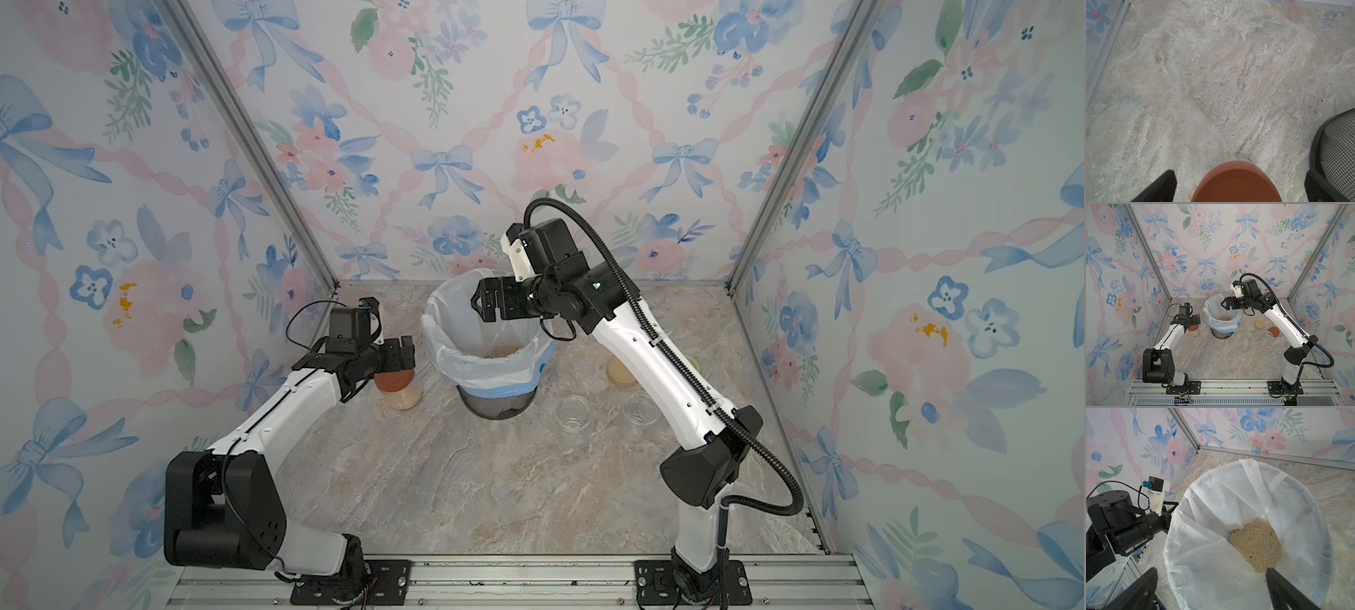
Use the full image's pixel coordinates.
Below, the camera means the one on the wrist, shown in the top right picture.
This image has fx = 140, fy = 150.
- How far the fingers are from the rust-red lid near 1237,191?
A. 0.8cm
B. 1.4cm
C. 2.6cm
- C
